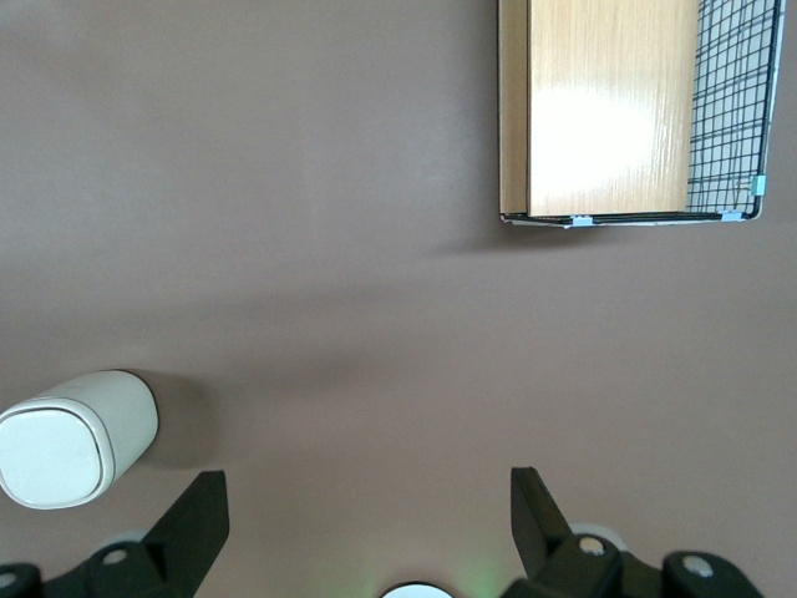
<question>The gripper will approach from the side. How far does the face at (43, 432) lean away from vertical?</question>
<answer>89°</answer>
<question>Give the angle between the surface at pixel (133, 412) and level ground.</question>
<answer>87°</answer>
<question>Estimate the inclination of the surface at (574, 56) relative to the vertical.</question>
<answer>88°</answer>
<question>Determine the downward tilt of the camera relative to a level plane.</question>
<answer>80°</answer>
